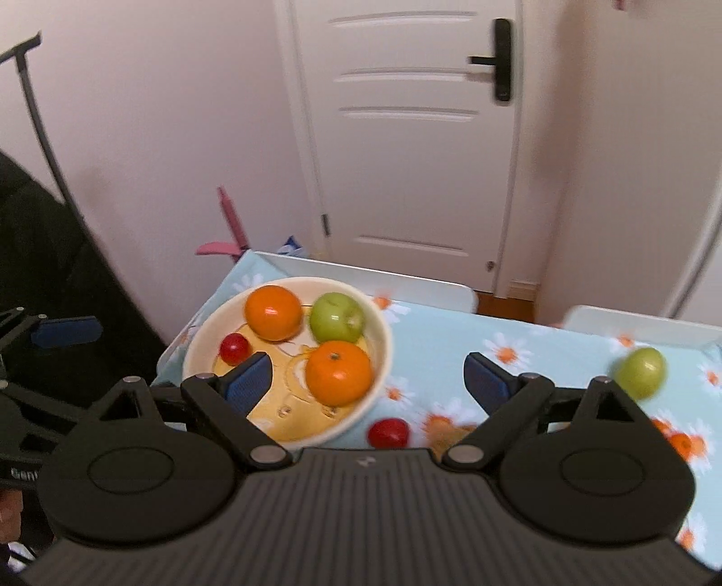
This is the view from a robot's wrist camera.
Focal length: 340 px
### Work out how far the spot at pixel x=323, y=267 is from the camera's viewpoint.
0.38 metres

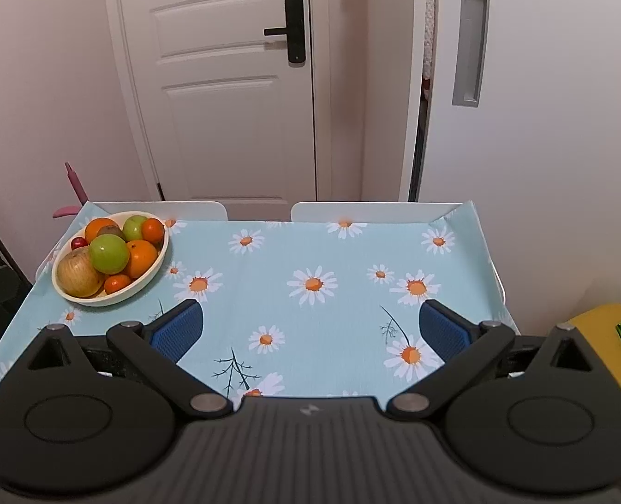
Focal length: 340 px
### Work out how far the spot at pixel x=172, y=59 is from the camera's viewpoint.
1.13 metres

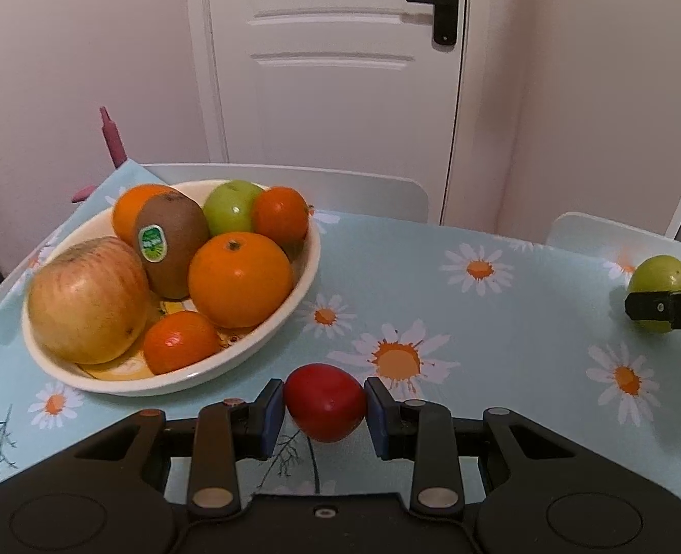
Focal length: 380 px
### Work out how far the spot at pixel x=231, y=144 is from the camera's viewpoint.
1.24 metres

